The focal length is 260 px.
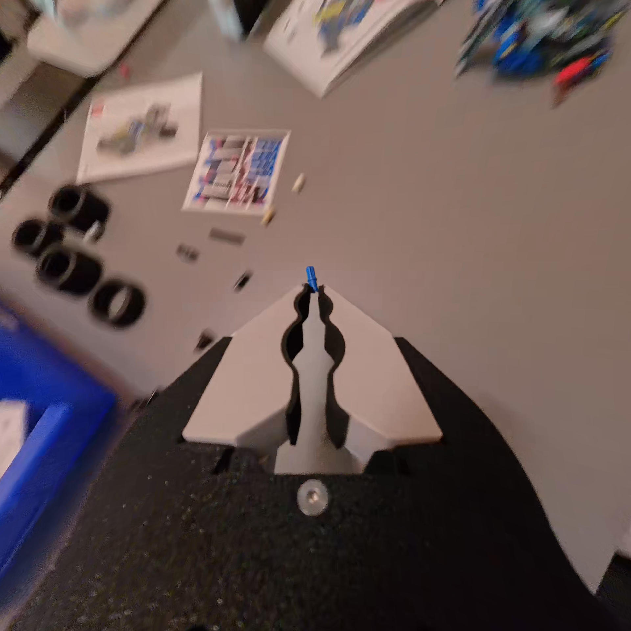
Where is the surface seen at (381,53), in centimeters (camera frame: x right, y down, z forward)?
(6.0, -23.9, 24.1)

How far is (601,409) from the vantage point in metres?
0.155

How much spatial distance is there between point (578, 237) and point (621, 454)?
0.134 m

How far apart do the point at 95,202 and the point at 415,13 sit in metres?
0.338

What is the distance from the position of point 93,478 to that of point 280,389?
226mm

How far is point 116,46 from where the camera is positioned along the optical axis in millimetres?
308

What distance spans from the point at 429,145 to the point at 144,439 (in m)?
0.260

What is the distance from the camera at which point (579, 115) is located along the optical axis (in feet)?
0.644

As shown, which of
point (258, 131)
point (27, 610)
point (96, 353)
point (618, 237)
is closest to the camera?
point (27, 610)

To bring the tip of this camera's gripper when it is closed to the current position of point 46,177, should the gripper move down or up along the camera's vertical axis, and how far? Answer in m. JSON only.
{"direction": "up", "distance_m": 0.134}

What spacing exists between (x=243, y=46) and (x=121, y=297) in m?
0.285

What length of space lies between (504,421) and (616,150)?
206 mm

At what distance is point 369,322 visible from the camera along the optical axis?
105 mm

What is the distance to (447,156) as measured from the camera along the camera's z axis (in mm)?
209

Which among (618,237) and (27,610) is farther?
(618,237)

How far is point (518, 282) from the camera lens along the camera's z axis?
17.9cm

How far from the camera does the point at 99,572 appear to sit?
41 mm

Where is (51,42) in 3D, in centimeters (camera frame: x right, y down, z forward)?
(-33.1, -34.2, 33.2)

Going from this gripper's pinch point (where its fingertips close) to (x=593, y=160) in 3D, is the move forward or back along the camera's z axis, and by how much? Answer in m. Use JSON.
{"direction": "forward", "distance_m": 0.035}

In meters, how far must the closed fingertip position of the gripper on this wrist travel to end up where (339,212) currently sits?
0.095

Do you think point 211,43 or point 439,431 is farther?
point 211,43

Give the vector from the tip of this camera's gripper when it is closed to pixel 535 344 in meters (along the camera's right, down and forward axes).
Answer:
(0.140, 0.033, 0.017)

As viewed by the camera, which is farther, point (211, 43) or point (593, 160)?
point (211, 43)

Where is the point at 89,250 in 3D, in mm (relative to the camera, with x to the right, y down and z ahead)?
(-216, -62, 252)

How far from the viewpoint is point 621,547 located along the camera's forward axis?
14.8 centimetres

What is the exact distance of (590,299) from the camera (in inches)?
6.65

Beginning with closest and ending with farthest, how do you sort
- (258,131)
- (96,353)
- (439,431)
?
(439,431) → (96,353) → (258,131)
